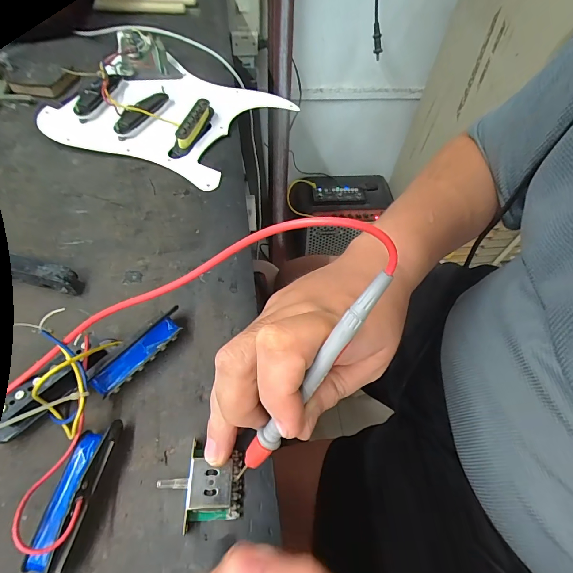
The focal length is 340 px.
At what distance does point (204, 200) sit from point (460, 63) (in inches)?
33.12

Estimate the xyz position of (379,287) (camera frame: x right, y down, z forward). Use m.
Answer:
(0.041, 0.000, 0.149)

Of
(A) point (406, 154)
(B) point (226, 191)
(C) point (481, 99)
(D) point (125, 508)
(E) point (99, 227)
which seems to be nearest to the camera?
(D) point (125, 508)

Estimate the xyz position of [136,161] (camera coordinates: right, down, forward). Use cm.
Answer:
(-15.3, -12.8, 34.6)

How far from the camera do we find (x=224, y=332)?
0.828 ft

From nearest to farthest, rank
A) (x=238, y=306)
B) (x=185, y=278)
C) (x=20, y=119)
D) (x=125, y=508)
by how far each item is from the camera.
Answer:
(x=185, y=278)
(x=125, y=508)
(x=238, y=306)
(x=20, y=119)

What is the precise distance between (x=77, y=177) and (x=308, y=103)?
74.1cm

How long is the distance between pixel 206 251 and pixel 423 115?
0.947m

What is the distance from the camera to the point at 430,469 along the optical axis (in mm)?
358

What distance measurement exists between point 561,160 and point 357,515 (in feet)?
1.201

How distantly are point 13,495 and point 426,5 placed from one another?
1.135 m

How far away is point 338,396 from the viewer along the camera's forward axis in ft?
0.623

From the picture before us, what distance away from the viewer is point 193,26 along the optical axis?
53.2cm

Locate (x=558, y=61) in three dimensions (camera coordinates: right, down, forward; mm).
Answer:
(217, -179, 269)

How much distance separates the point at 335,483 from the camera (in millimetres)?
367

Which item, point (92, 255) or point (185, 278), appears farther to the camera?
point (92, 255)

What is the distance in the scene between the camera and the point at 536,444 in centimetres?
26.1

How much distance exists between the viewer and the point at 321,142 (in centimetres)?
100.5

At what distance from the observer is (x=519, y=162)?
0.991 ft

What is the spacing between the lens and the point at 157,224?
30.5 cm

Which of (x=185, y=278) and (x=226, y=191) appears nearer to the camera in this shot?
(x=185, y=278)

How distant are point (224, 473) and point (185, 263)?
163mm

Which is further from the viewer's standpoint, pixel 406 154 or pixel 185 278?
pixel 406 154
